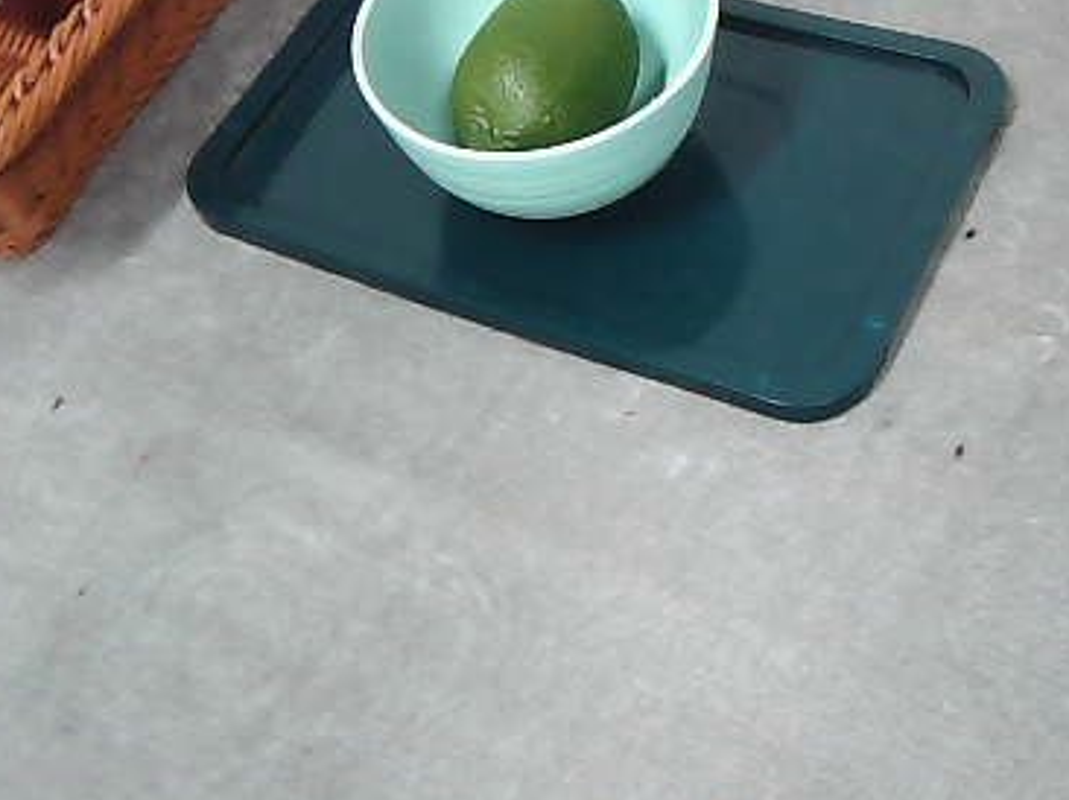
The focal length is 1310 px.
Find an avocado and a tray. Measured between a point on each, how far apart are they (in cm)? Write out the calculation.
Avocado: at (547, 68), depth ≈ 41.0 cm
Tray: at (755, 278), depth ≈ 43.6 cm
Offset in the image plane ≈ 9.0 cm
Depth offset = 43.6 - 41.0 = 2.6 cm
Total distance = √(offset in the image plane² + depth offset²) = √(9.0² + 2.6²) = 9.4 cm
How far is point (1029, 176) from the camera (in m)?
0.445
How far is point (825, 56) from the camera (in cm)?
48.0
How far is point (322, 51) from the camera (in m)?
0.514
